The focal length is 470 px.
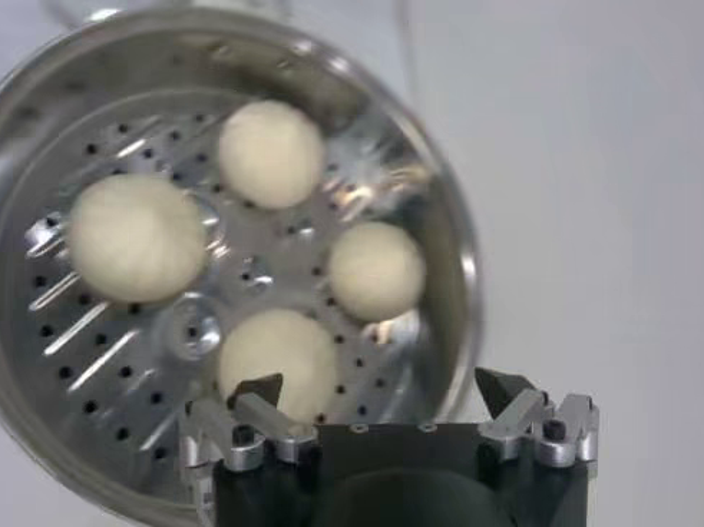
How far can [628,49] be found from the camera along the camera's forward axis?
0.436m

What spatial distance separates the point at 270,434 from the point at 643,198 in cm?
41.2

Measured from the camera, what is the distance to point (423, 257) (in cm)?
35.6

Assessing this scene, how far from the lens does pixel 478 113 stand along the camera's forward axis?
0.579m

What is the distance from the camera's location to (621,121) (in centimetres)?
43.9

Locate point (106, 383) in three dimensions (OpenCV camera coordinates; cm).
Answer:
(-13.9, 6.8, 26.7)

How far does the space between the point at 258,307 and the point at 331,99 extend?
0.164 meters

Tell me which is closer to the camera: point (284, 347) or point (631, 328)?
point (284, 347)

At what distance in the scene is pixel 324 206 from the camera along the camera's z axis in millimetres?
373

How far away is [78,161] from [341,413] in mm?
238

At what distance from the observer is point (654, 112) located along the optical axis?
0.422m

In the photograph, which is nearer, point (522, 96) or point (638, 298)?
point (638, 298)

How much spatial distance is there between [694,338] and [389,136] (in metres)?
0.307

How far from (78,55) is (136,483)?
23.1 cm

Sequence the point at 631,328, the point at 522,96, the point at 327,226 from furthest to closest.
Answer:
the point at 522,96, the point at 631,328, the point at 327,226

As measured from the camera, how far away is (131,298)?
26.8 centimetres

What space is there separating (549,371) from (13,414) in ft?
1.424

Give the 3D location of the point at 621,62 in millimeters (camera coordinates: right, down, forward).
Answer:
(254, -189, 439)

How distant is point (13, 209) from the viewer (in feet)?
0.880

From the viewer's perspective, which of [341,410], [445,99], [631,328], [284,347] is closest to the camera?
[284,347]

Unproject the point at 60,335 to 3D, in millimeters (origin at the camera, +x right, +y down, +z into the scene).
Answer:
(-162, 40, 264)

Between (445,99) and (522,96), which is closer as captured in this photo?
(522,96)

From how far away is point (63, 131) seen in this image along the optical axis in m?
0.292
